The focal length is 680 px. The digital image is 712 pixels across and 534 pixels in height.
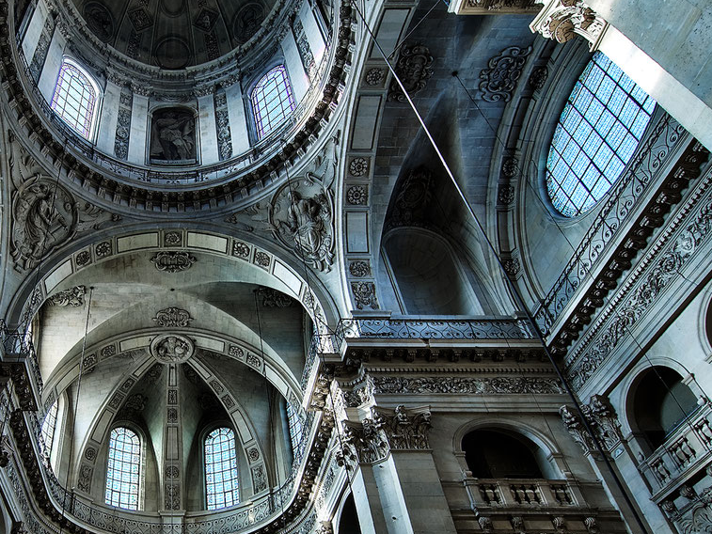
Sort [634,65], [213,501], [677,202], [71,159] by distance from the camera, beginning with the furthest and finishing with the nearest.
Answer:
[213,501] > [71,159] > [677,202] > [634,65]

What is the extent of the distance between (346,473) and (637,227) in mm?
7807

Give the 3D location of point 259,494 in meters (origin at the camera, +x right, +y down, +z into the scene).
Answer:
(-3.46, 7.93, 22.56)

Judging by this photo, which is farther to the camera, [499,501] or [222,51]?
[222,51]

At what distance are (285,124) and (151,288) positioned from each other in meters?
6.70

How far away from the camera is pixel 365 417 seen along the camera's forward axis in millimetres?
15971

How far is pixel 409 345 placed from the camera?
17007mm

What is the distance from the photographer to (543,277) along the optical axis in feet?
61.6

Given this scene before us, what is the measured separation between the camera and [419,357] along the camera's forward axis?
17113mm

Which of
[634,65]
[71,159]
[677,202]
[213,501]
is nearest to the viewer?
[634,65]

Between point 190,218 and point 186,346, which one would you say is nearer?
point 190,218

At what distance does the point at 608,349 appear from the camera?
16106mm

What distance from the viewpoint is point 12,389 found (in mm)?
14858

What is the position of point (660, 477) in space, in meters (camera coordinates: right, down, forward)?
(5.46, 4.17, 14.51)

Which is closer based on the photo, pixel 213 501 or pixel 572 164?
pixel 572 164

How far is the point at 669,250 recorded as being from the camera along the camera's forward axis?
14.8 m

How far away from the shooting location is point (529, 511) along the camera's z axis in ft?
47.9

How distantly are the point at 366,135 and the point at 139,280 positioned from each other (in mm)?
8401

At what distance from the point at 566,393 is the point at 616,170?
494 centimetres

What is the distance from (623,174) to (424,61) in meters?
5.95

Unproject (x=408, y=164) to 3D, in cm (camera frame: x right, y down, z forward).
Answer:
(106, -267, 2075)

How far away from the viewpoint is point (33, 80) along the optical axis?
18.4 metres

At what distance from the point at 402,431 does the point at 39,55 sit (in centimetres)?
1525
